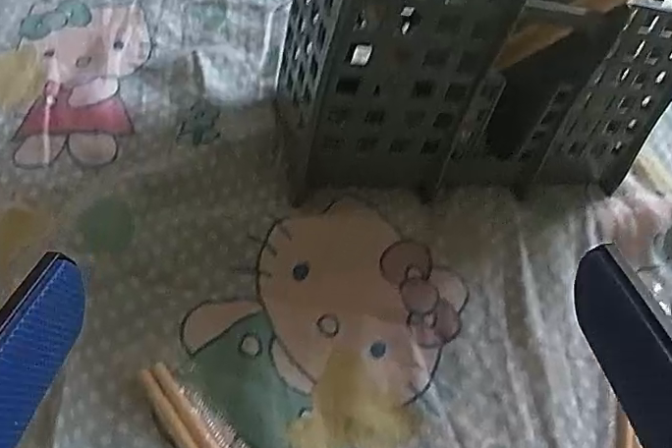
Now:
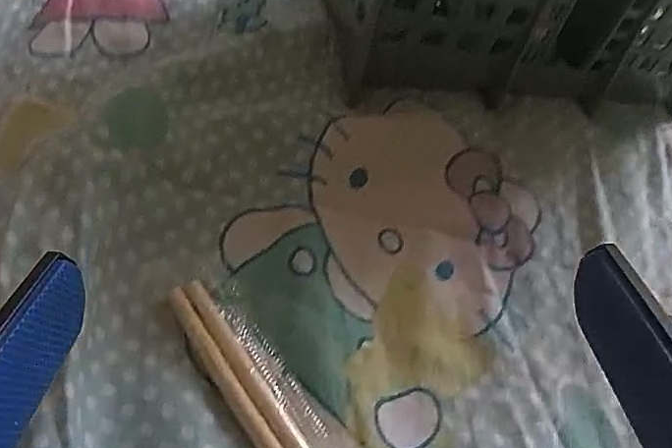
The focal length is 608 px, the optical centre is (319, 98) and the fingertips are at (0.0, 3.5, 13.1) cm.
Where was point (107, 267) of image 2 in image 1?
[85, 353]
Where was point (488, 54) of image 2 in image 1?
[419, 154]
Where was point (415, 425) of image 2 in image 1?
out of view
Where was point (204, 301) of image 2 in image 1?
[167, 380]
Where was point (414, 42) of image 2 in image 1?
[350, 149]
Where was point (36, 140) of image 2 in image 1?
[22, 243]
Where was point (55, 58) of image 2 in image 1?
[36, 169]
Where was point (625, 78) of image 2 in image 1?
[554, 162]
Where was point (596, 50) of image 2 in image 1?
[523, 142]
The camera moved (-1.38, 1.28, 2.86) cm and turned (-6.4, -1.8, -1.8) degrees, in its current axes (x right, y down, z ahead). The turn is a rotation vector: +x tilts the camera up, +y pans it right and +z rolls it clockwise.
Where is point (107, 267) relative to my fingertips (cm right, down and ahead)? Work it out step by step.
Match in image 1: (85, 353)
Lens distortion: too large to triangulate
Estimated depth ≈ 14.5 cm
Right of the camera ≈ -5.4 cm
Down from the camera ≈ 4.4 cm
From the fingertips = (right, down, depth) - fingertips = (-5.4, 4.4, 14.5) - (0.0, 3.5, 13.1) = (-5.4, 0.9, 1.4) cm
Between the fingers? no
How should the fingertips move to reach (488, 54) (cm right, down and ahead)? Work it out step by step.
Match in image 1: (419, 154)
Lens distortion: too large to triangulate
Estimated depth ≈ 21.3 cm
Right of the camera ≈ 6.1 cm
Down from the camera ≈ -1.6 cm
From the fingertips = (right, down, depth) - fingertips = (6.1, -1.6, 21.3) - (0.0, 3.5, 13.1) = (6.1, -5.1, 8.2) cm
Between the fingers? no
